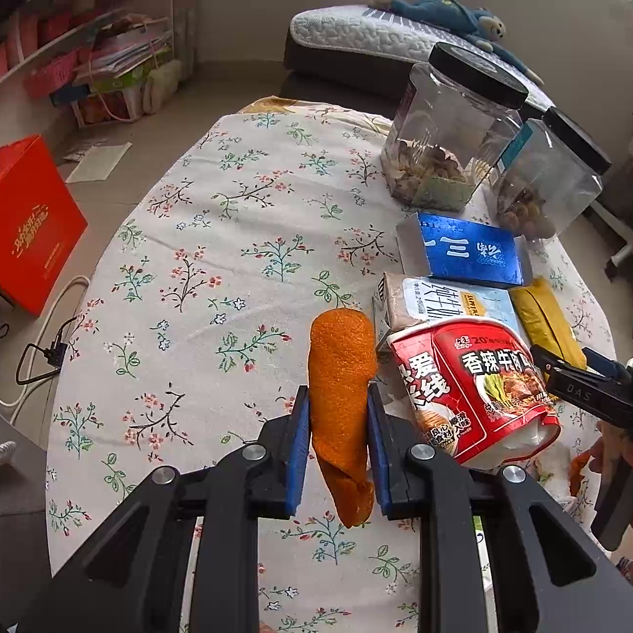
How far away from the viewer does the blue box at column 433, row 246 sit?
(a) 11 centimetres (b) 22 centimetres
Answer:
(b)
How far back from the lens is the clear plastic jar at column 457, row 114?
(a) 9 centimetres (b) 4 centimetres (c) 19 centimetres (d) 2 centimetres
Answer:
(c)
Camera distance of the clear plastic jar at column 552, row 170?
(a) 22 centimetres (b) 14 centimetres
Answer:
(a)
